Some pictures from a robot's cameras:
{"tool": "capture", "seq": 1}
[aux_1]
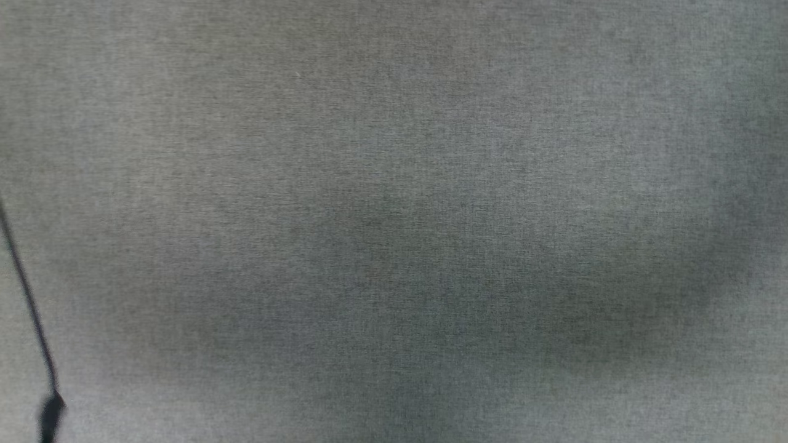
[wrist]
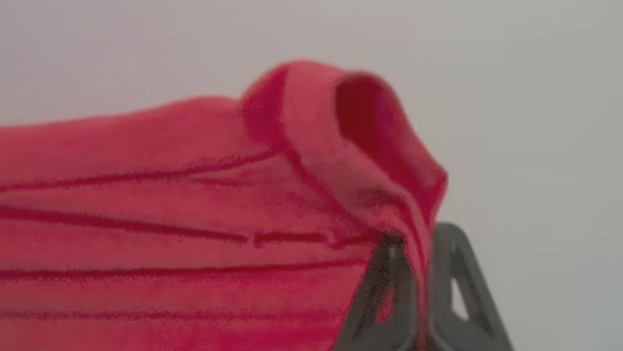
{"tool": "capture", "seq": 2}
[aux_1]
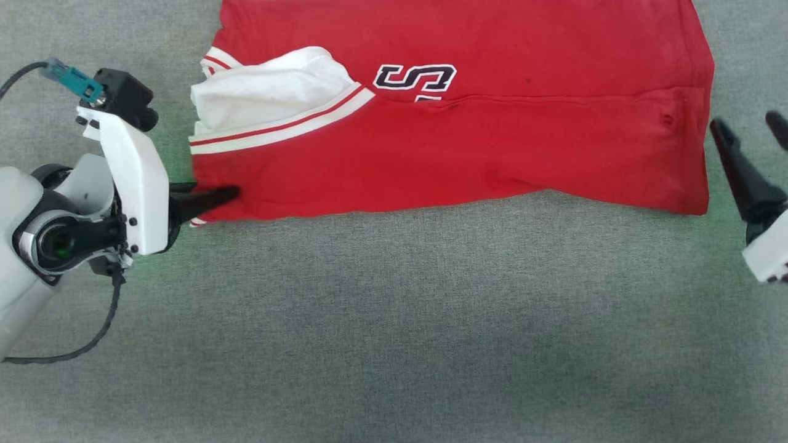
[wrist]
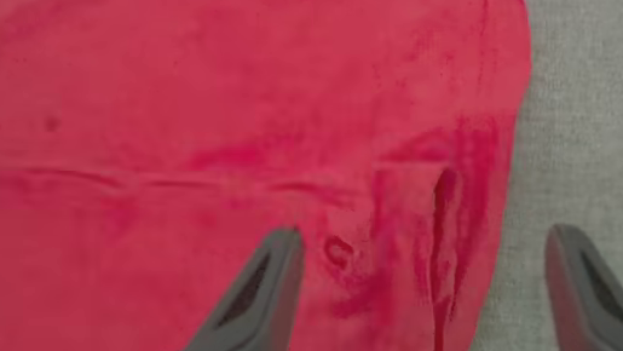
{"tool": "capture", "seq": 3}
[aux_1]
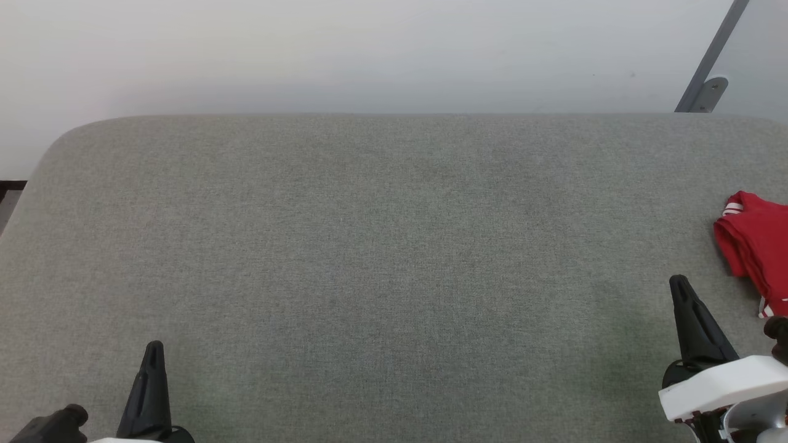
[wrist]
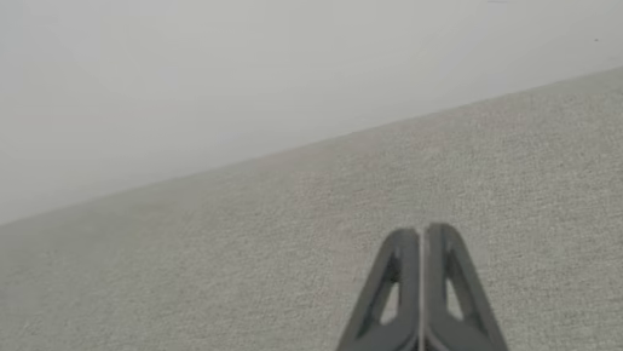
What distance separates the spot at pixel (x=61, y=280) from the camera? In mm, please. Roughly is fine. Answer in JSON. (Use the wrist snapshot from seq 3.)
{"result_mm": 455}
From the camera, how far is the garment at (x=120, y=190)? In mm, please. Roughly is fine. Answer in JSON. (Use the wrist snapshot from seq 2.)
{"result_mm": 197}
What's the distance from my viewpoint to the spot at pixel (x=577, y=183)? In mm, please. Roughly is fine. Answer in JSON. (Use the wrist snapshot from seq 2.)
{"result_mm": 173}
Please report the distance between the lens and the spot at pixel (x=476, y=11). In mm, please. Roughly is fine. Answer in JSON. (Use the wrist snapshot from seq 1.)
{"result_mm": 243}
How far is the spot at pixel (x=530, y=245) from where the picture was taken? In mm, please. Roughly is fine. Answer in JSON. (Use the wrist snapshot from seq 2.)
{"result_mm": 166}
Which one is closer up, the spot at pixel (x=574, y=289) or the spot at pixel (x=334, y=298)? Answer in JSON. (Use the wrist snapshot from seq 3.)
{"result": "spot at pixel (x=574, y=289)"}
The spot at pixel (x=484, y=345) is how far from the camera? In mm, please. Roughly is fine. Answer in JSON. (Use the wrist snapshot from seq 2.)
{"result_mm": 156}
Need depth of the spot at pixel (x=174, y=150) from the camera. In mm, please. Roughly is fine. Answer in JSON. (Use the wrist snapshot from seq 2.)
{"result_mm": 203}
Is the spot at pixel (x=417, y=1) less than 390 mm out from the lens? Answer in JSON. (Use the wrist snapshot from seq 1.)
{"result": true}
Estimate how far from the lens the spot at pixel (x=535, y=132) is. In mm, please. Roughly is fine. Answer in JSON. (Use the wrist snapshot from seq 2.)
{"result_mm": 185}
